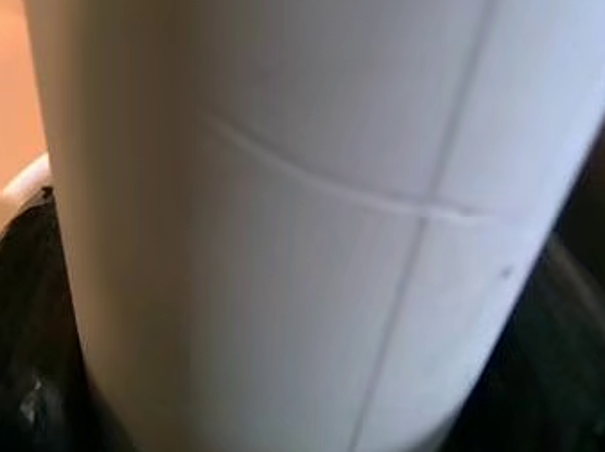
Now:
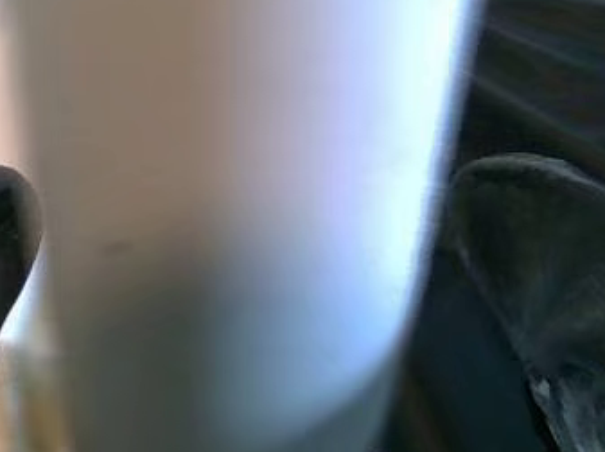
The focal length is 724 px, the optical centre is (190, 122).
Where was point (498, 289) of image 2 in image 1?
on the gripper
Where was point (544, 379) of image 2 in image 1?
on the gripper
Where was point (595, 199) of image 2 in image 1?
on the gripper
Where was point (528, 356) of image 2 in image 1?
on the gripper
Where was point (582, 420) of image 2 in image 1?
on the gripper
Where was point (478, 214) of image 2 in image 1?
on the gripper
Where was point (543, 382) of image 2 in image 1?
on the gripper
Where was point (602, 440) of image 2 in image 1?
on the gripper
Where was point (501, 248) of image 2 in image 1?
on the gripper
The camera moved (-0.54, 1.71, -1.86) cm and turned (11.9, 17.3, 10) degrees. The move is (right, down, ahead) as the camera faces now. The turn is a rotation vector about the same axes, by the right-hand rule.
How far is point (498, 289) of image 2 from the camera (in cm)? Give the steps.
Match in image 1: it moves with the camera, so can't triangulate
Estimated depth ≈ 8.6 cm
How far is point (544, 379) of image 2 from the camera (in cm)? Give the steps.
Match in image 1: it moves with the camera, so can't triangulate
Estimated depth ≈ 7.4 cm
